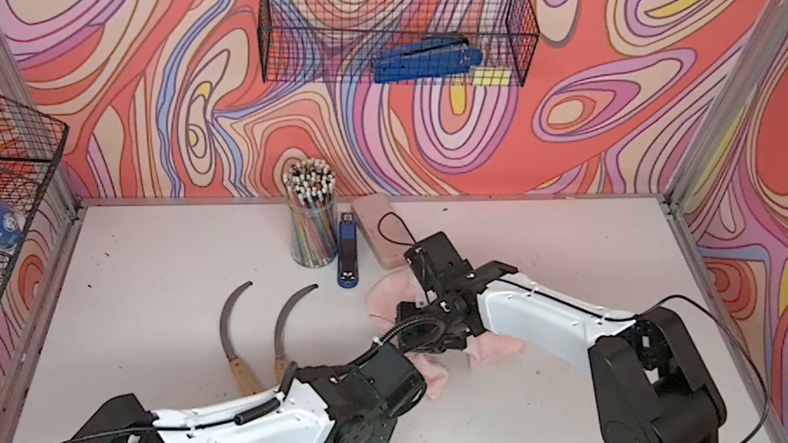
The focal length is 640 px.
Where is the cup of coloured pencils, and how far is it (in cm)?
(314, 239), 107.6 cm
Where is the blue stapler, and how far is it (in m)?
(347, 225), 1.152 m
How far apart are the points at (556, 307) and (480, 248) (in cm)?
52.4
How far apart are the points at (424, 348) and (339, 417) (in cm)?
30.6
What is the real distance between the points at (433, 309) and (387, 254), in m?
0.298
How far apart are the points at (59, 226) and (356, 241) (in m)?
0.587
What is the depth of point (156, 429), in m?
0.487
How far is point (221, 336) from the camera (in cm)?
102.5
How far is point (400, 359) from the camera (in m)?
0.693
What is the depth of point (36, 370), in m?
0.998
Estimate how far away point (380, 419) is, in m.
0.795
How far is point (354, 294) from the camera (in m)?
1.101
